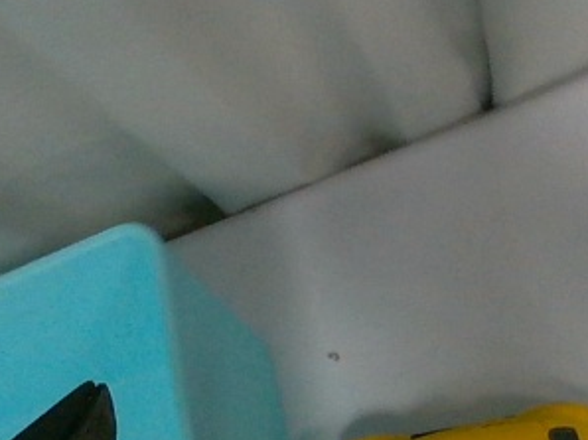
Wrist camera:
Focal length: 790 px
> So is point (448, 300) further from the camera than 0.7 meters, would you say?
No
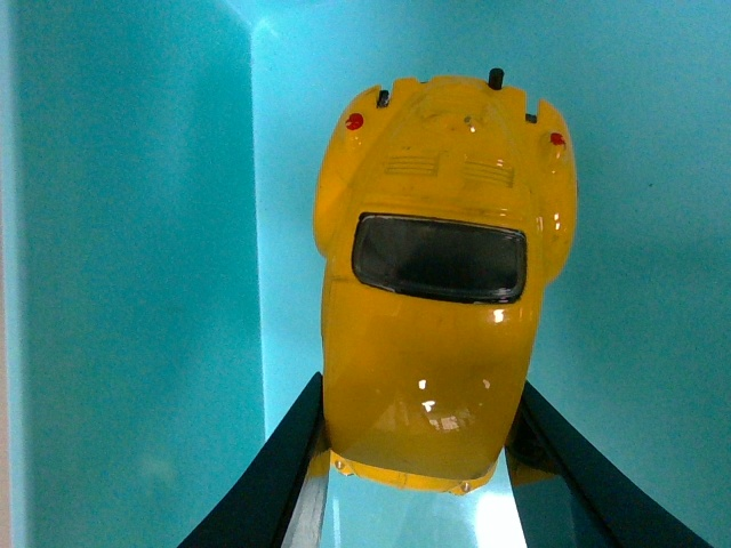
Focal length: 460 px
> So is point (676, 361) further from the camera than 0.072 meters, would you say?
Yes
